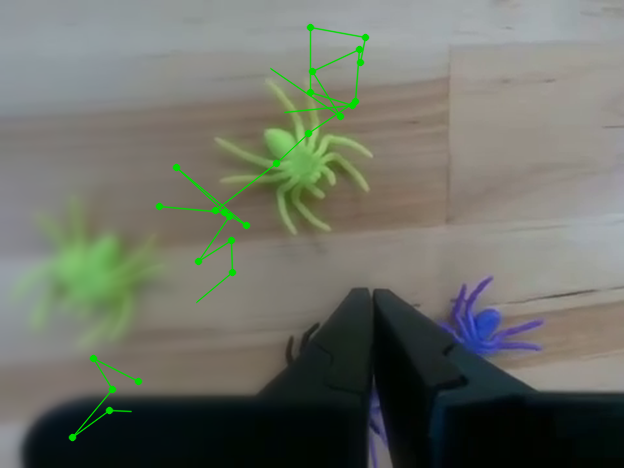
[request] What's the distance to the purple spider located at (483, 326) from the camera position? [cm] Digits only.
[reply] 11.2
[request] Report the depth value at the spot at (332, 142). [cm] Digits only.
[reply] 10.1
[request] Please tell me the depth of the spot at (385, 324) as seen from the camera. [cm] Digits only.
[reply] 8.3
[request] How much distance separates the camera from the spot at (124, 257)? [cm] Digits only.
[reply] 10.6
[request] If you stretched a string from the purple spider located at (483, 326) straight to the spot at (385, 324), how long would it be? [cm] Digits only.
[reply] 4.4
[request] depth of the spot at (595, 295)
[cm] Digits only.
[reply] 11.4
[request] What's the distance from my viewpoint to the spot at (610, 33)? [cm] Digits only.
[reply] 9.8
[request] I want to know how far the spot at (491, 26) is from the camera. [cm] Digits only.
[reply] 9.7
